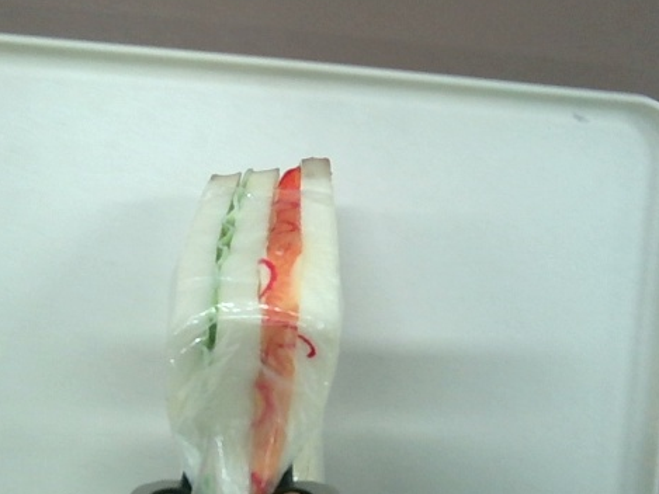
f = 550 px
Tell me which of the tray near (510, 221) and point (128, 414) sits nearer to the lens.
Point (128, 414), I think.
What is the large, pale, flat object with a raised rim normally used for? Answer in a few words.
Holding or carrying items
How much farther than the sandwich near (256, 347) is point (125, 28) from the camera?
Around 5.2 inches, I think.
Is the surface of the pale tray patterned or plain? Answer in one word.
Plain
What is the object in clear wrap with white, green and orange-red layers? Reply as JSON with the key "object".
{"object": "sandwich"}
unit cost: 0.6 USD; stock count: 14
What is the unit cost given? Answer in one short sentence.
The unit cost is 0.6 USD.
